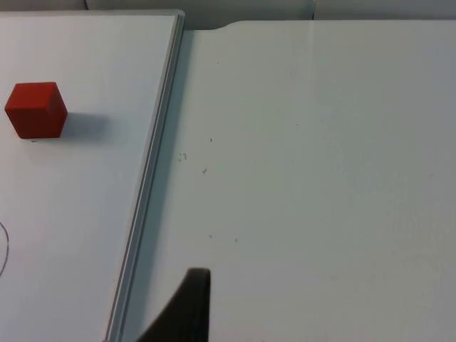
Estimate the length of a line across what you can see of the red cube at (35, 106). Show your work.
Real size ≈ 6.6 cm
Opposite edges: (35, 82), (37, 137)
Apparent size = sqrt((37 - 35)^2 + (137 - 82)^2) = 55 px
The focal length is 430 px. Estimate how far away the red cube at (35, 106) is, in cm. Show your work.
Depth = focal length * real size / apparent size = 430 * 6.6 / 55 = 51.6 cm
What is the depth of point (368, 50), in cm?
65.0
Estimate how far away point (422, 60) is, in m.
0.626
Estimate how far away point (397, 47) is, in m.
0.650
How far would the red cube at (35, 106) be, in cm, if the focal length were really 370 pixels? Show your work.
Depth = focal length * real size / apparent size = 370 * 6.6 / 55 = 44.4 cm
